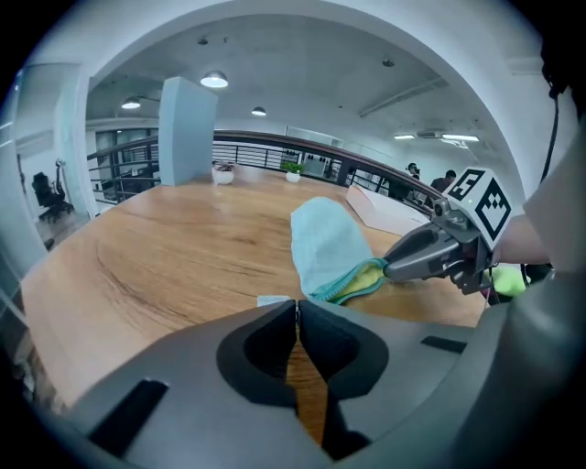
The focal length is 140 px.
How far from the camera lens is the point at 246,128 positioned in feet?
16.662

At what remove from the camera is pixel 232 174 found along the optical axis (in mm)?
411

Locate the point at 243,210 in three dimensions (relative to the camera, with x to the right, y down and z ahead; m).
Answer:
(-0.112, -0.051, 0.291)

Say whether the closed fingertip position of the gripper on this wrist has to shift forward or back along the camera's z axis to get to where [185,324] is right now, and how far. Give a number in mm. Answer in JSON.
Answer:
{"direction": "back", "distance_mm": 19}

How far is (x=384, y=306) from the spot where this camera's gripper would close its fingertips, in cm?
12.1

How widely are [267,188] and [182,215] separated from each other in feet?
0.970

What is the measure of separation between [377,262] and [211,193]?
406 millimetres

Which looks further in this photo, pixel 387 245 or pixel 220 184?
pixel 220 184

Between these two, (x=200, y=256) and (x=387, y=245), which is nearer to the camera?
(x=200, y=256)

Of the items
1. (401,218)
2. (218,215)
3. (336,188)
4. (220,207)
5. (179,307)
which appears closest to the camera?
(179,307)

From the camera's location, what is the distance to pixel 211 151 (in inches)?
19.16

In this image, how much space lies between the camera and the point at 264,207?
0.323m

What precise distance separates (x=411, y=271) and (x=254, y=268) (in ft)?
0.636

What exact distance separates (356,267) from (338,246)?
0.041 m

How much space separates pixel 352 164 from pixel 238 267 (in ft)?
3.297

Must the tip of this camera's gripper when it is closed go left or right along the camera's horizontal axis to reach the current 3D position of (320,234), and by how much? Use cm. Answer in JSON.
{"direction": "right", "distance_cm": 2.9}

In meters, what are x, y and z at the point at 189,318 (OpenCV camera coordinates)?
(-0.096, 0.078, 0.097)

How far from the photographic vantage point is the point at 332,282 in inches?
6.02

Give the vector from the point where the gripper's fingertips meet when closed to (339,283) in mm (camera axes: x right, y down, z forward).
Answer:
(43, 4, 39)

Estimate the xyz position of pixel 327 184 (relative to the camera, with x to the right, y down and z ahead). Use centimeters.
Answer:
(19.3, -28.6, 77.2)

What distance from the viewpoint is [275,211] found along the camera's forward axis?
0.317 meters

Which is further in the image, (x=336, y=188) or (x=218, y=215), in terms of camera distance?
(x=336, y=188)

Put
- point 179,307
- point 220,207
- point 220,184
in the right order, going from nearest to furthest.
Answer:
point 179,307
point 220,207
point 220,184

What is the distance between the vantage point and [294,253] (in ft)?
0.586

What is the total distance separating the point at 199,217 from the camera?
0.233 m

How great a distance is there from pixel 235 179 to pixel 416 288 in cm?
60.9

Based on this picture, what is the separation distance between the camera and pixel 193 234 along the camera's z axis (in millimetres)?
191
